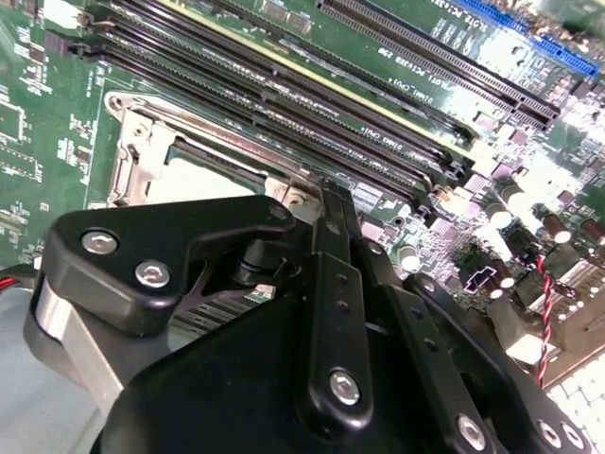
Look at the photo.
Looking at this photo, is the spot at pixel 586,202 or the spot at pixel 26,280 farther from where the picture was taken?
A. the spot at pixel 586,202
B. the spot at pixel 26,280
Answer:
B.
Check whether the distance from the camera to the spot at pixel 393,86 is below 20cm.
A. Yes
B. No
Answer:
A.
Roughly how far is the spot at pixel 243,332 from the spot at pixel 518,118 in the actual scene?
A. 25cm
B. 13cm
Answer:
B.
